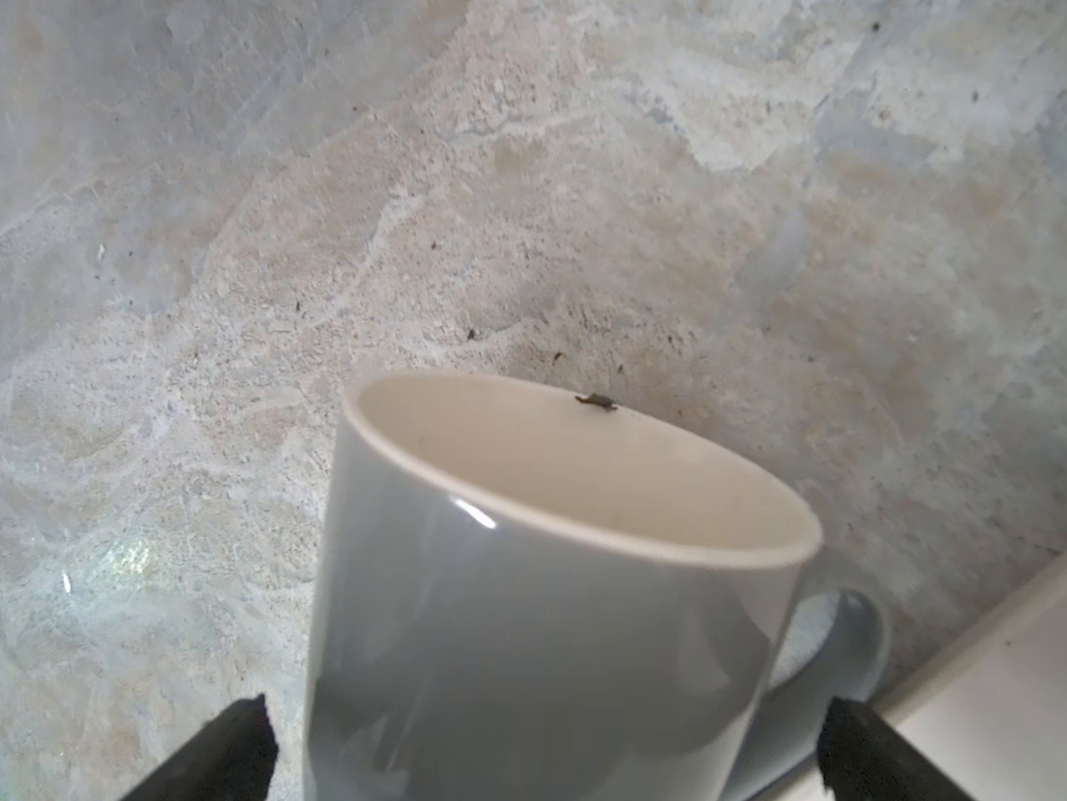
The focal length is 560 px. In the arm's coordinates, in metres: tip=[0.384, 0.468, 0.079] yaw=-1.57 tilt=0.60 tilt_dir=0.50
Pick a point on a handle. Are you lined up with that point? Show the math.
Handle: at (846, 664)
Spot straight below the gripper: (599, 630)
Gap right in the picture ≈ 0.057 m
Gap up in the picture ≈ -0.001 m
Picture right, in the arm's axes = (cos(yaw), sin(yaw)) = (cos(-1.57), sin(-1.57)) = (0.001, -1.000)
Picture up, in the arm's axes = (-sin(yaw), cos(yaw)) = (1.000, 0.001)
Move = gap right * picture right + gap up * picture up = 0.057 * (0.001, -1.000) + (-0.001) * (1.000, 0.001) = (-0.001, -0.057) m
Goal = tip + move = (0.384, 0.468) + (-0.001, -0.057) = (0.383, 0.411) m
Distance to move = sqrt((-0.001)^2 + (-0.057)^2) = 0.057 m
Lined up (within 0.02 m)? 0.057 >= 0.02, so no
